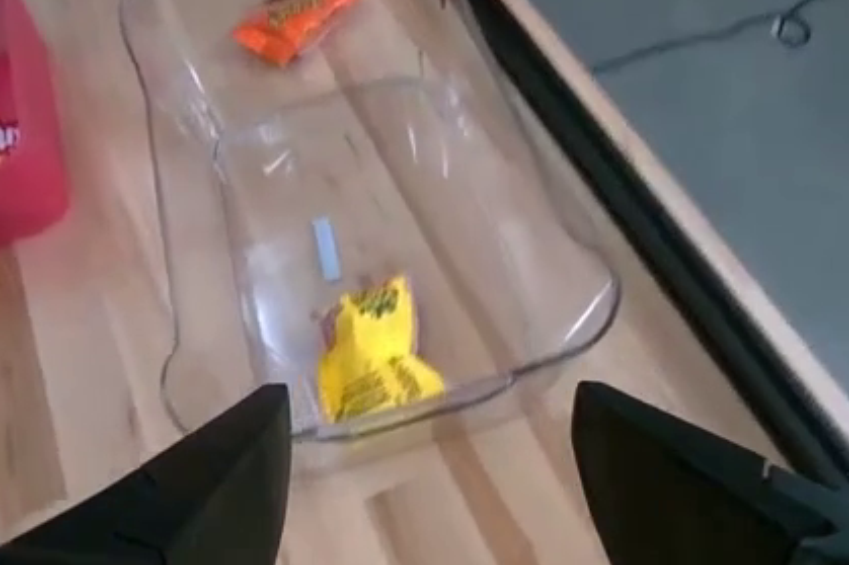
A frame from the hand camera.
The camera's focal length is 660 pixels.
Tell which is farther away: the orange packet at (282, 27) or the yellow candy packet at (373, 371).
The orange packet

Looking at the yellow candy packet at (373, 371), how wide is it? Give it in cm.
5.1 centimetres

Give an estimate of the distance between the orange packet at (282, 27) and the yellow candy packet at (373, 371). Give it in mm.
254 millimetres

